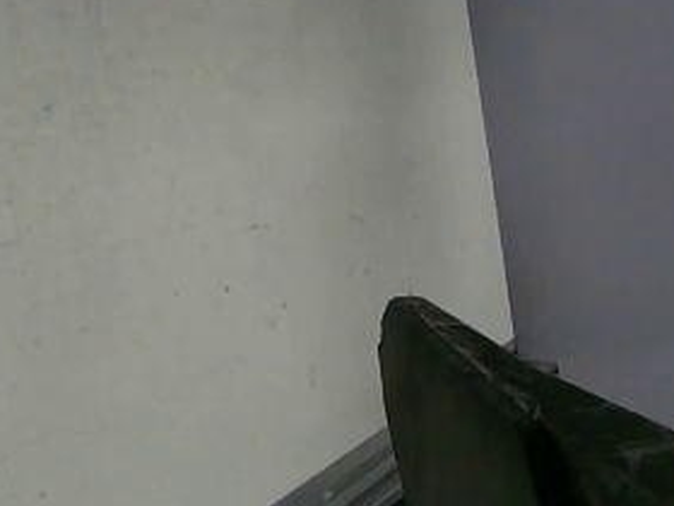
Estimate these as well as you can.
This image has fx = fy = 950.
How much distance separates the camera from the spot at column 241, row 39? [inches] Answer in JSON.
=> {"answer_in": 21.4}
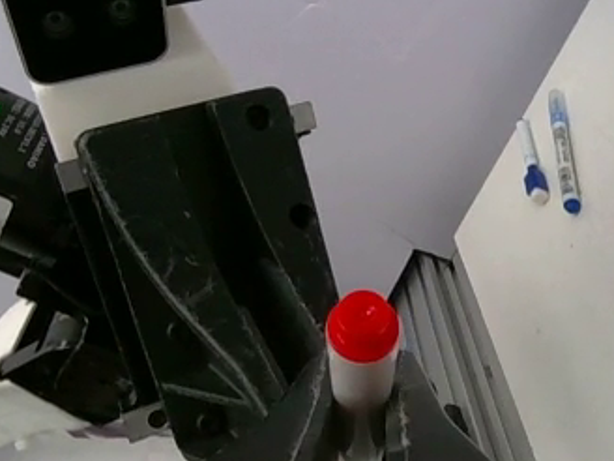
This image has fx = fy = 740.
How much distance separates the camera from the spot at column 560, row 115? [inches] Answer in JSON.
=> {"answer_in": 22.8}
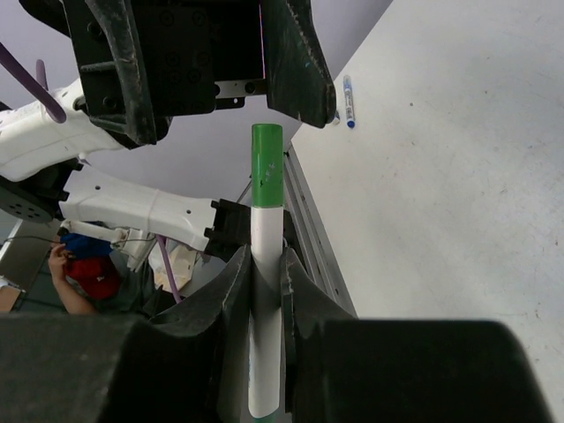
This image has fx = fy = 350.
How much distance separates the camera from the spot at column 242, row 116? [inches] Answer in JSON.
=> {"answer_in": 29.3}
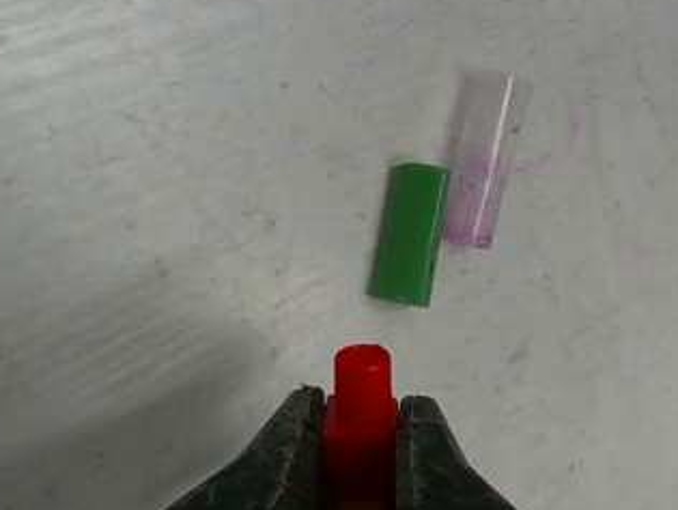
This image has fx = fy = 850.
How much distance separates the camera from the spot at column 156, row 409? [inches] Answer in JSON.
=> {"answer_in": 6.4}
